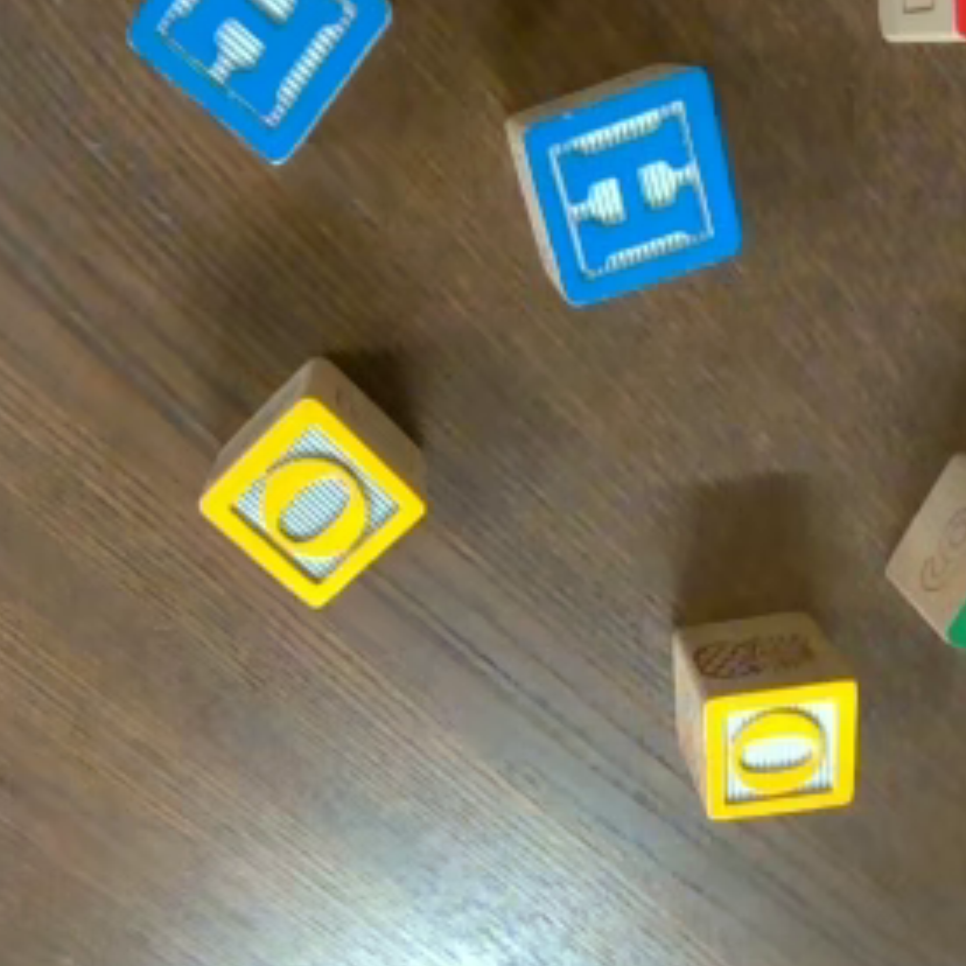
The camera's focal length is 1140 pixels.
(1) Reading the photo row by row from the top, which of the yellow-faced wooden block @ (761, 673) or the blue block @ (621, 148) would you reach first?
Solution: the blue block
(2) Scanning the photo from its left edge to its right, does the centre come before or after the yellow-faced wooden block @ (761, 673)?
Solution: before
